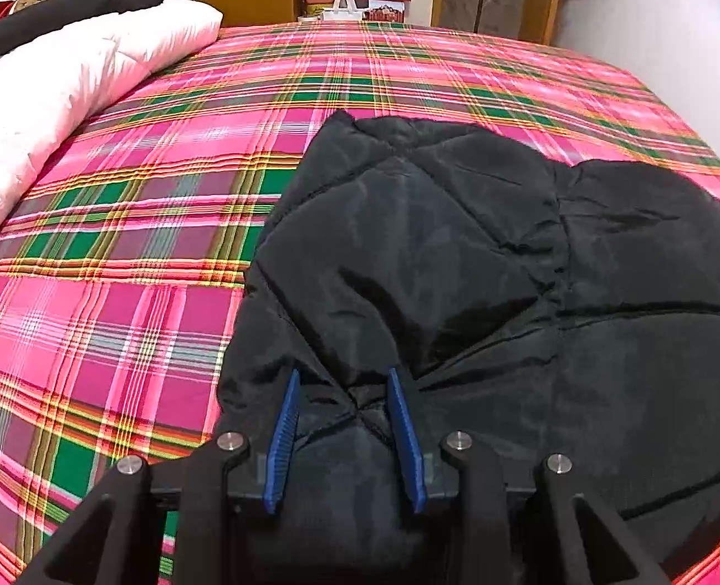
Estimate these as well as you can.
Does the surface at <368, 454> or the surface at <242, 84> sit farther from the camera?
the surface at <242, 84>
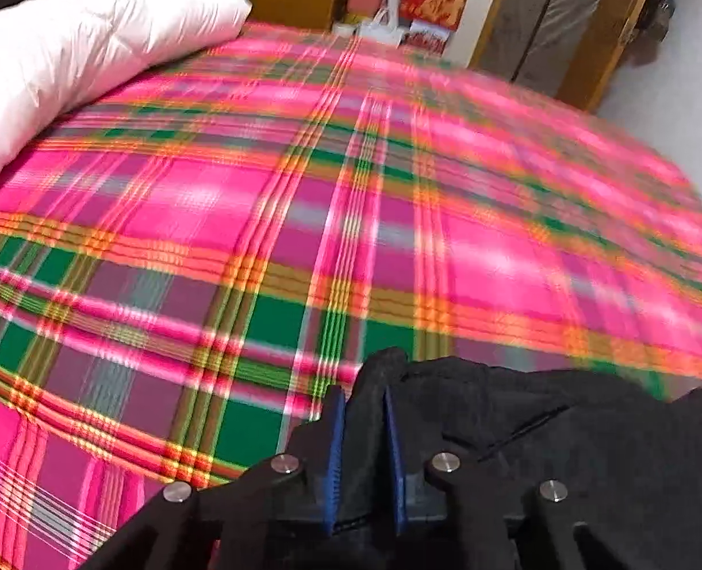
Does the surface at <341, 278> or the surface at <502, 492> sit farther from the camera?
the surface at <341, 278>
